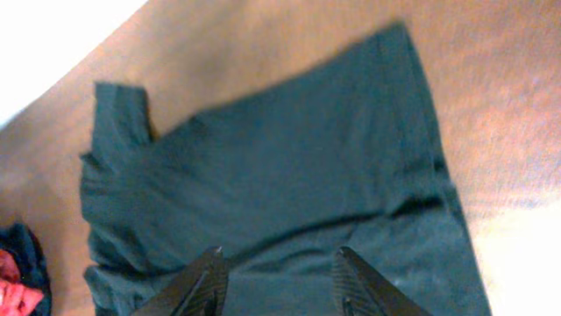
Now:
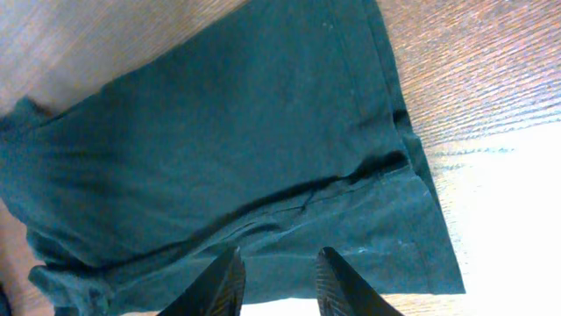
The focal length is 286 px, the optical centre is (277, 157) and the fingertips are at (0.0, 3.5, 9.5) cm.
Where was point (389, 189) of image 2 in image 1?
[427, 226]
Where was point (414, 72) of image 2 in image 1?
[453, 131]
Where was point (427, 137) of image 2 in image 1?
[463, 186]
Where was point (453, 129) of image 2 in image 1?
[486, 181]
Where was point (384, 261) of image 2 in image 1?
[418, 294]
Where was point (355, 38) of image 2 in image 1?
[406, 100]
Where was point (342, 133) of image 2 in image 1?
[388, 176]
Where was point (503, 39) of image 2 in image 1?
[531, 114]
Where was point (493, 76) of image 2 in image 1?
[522, 141]
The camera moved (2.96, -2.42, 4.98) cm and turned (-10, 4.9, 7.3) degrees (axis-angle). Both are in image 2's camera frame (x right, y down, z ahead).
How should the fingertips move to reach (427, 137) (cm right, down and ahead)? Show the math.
In image 1: (463, 186)
Lens distortion: small
Without the rotation = (463, 186) rotated by (10, -4.9, -7.3) degrees = (430, 115)
Parallax in y = 115 - 137 = -22 px
Pixels from centre = 115 - 157 = -42 px
Depth = (focal length * move down - pixels from centre * move ahead) / parallax = (286 * (-2.42) - (-42) * 4.98) / (-22) = (-692.12 - (-209.16)) / (-22) = -482.96 / (-22) = 22.0 cm
Right of the camera = (x - centre x) * depth / focal length = (427 - 277) * 22.0 / 286 = 11.5 cm
Down from the camera = (y - centre y) * depth / focal length = (137 - 157) * 22.0 / 286 = -1.5 cm
Offset = (right, down, depth) - fingertips = (11.5, -1.5, 22.0) - (0.0, 3.5, 9.5) = (11.5, -5.0, 12.5) cm
Between the fingers? no
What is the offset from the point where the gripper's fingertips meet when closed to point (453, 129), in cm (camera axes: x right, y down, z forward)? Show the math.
In image 1: (486, 181)
Lens distortion: small
Without the rotation = (486, 181) rotated by (10, -4.9, -7.3) degrees = (450, 107)
Parallax in y = 107 - 129 = -22 px
Pixels from centre = 107 - 157 = -50 px
Depth = (focal length * move down - pixels from centre * move ahead) / parallax = (286 * (-2.42) - (-50) * 4.98) / (-22) = (-692.12 - (-249)) / (-22) = -443.12 / (-22) = 20.1 cm
Right of the camera = (x - centre x) * depth / focal length = (453 - 277) * 20.1 / 286 = 12.4 cm
Down from the camera = (y - centre y) * depth / focal length = (129 - 157) * 20.1 / 286 = -2.0 cm
Offset = (right, down, depth) - fingertips = (12.4, -2.0, 20.1) - (0.0, 3.5, 9.5) = (12.4, -5.5, 10.6) cm
Between the fingers? no
